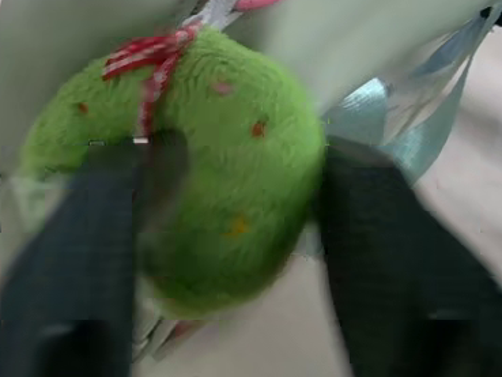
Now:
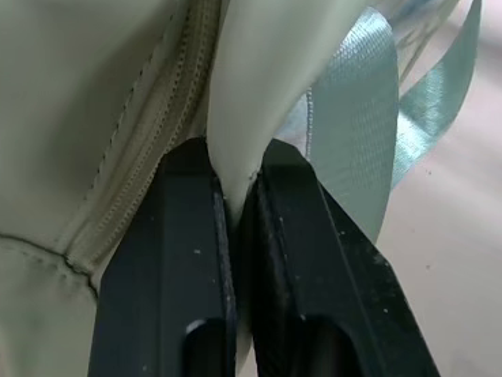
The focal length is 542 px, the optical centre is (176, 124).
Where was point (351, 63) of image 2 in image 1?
[353, 117]
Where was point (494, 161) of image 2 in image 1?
[471, 219]
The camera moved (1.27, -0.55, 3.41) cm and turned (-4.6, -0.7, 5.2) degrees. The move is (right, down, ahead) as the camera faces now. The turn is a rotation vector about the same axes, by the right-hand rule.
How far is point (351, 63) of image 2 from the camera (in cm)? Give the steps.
Match in image 1: (353, 117)
Lens distortion: small
Without the rotation = (353, 117) rotated by (4.6, 0.7, -5.2) degrees = (358, 57)
Parallax in x = 358 − 351 = 7 px, too small to triangulate
Estimated depth ≈ 10.7 cm
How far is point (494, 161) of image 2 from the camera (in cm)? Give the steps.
Match in image 1: (471, 219)
Lens distortion: small
Without the rotation = (471, 219) rotated by (4.6, 0.7, -5.2) degrees = (482, 148)
Parallax in y = 148 − 161 = -13 px
Pixels from centre = 148 − 124 = 24 px
Depth = (focal length × move down − pixels from centre × move ahead) / parallax = (542 × (-0.55) − 24 × 3.41) / (-13) = (-298.1 − 81.84) / (-13) = -379.94 / (-13) = 29.2 cm
